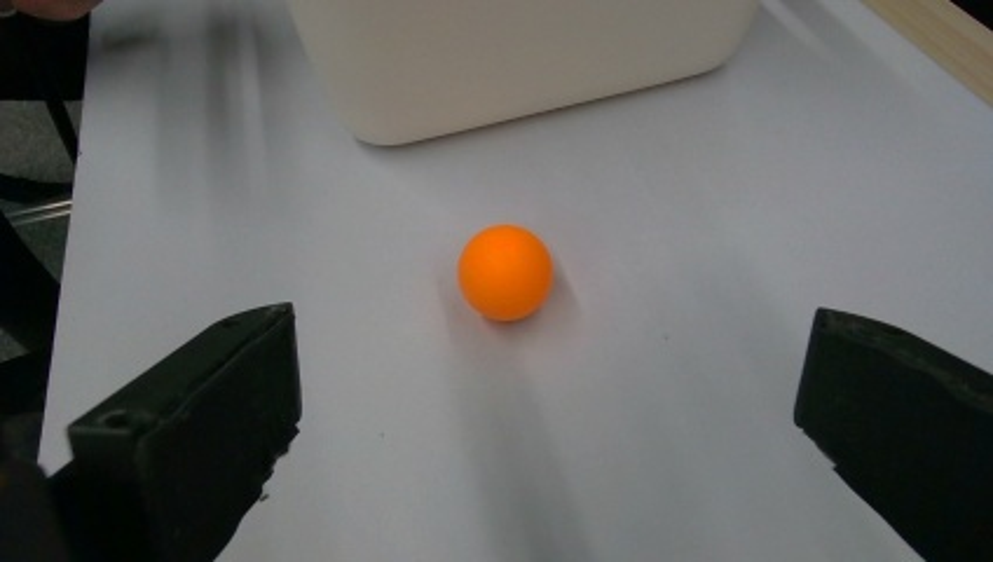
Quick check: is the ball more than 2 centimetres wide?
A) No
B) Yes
B)

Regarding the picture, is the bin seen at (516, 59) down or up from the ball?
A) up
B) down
A)

